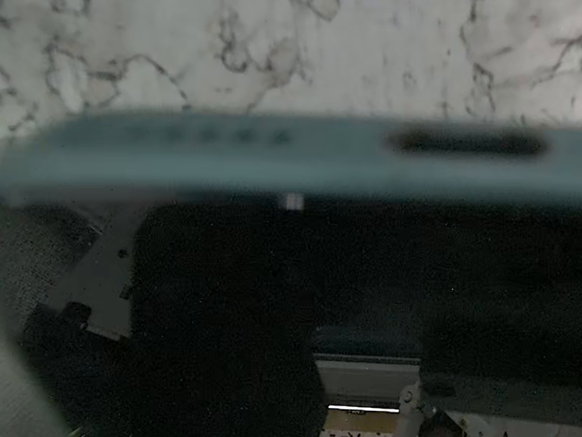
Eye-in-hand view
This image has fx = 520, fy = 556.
Pixel [37, 102] sits 10.9 centimetres from the camera.
The direct distance between pixel [367, 89] and pixel [7, 107] works out to 6.5 centimetres.
Relative to the camera, pixel [77, 14] sits at a depth of 10.2 centimetres.
The estimated depth of pixel [530, 82] from the camera is 8.0 centimetres.
Seen from the camera, pixel [106, 135] lies at a depth of 10.3 centimetres.
The estimated depth of pixel [7, 107] from the camera is 11.1 centimetres.
The vector from pixel [77, 14] to pixel [530, 82] has a length of 7.8 centimetres.
The range from the camera to pixel [193, 17] is 9.5 centimetres.
